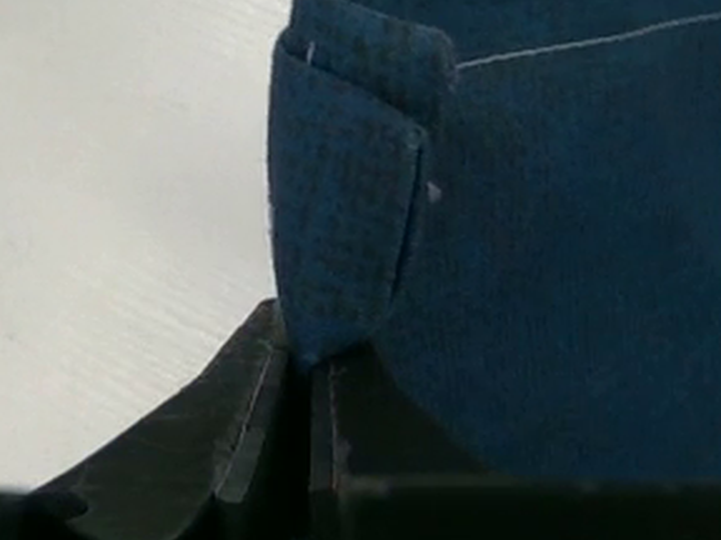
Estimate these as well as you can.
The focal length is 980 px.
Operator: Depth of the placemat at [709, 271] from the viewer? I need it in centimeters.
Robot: 26.5 cm
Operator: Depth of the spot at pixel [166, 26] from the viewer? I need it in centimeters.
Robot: 32.6 cm
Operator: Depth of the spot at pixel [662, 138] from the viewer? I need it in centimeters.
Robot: 25.9 cm
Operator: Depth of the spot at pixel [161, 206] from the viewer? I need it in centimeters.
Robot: 33.1 cm
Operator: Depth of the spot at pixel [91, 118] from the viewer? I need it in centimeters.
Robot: 33.1 cm
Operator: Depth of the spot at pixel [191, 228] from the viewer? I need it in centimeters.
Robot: 33.0 cm
